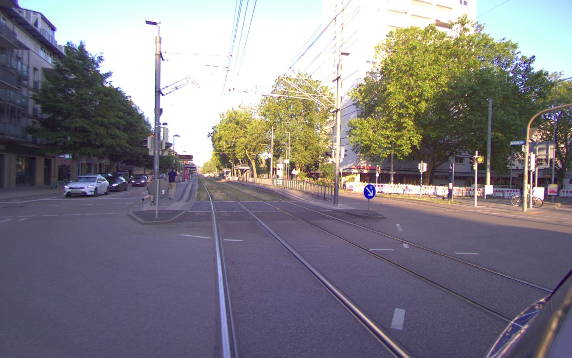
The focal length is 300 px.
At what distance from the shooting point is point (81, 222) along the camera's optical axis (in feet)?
29.8

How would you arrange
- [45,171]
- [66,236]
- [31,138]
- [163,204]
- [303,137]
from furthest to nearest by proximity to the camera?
[303,137] > [45,171] > [31,138] > [163,204] > [66,236]

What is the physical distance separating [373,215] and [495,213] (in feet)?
24.8

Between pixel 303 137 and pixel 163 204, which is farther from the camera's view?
pixel 303 137

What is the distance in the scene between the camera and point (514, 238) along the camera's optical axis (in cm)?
763

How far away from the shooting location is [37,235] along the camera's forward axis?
278 inches

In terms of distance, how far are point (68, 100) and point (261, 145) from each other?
40117mm

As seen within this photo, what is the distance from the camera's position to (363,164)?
52.0 meters

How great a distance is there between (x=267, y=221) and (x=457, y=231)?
5.60 meters

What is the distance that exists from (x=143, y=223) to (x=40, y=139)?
3313 centimetres

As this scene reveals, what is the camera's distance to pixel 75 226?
8.42 m

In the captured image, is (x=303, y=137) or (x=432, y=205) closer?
(x=432, y=205)

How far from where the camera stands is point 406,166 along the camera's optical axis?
5436 centimetres

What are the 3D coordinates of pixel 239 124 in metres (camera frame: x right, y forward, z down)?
(-10.13, 70.60, -11.75)

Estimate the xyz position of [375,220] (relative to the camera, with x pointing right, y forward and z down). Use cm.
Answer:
(331, 1045, 153)

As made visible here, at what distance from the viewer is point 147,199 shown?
16.3 metres

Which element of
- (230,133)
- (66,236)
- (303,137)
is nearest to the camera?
(66,236)

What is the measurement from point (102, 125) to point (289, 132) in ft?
102

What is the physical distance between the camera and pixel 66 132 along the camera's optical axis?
90.9 ft

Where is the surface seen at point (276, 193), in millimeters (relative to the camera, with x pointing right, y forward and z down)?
(-445, 24041, 1430)

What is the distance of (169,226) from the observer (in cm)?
839

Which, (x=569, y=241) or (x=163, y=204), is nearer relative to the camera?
(x=569, y=241)

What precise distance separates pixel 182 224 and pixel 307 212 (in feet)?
17.8
